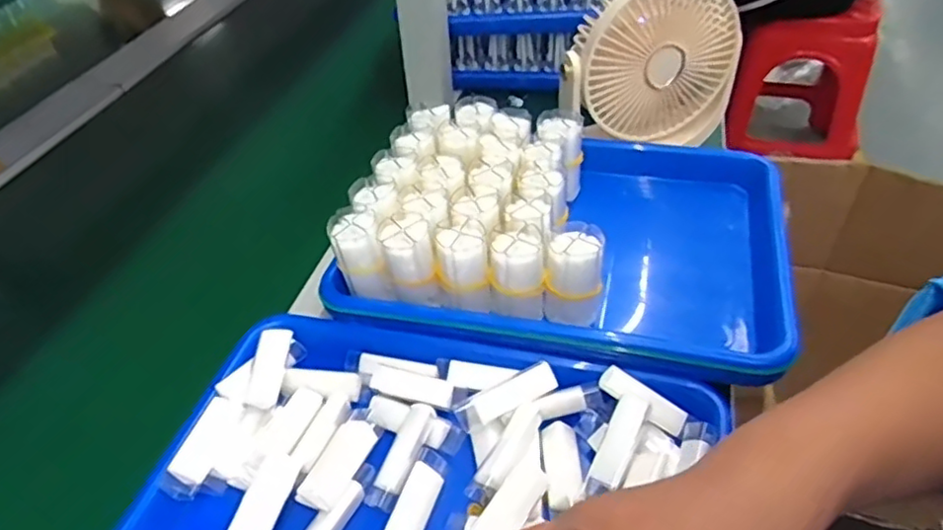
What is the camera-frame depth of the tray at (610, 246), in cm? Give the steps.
Opposite edges: (329, 219), (795, 300)
True size across the line of sight ≈ 37.2 cm
Size in pixels = √((795 − 329)² + (300 − 219)²) = 473 px
Focal length ≈ 640 px
Depth = focal length × true size ÷ size in pixels = 640 × 37.2 ÷ 473 = 50.3 cm
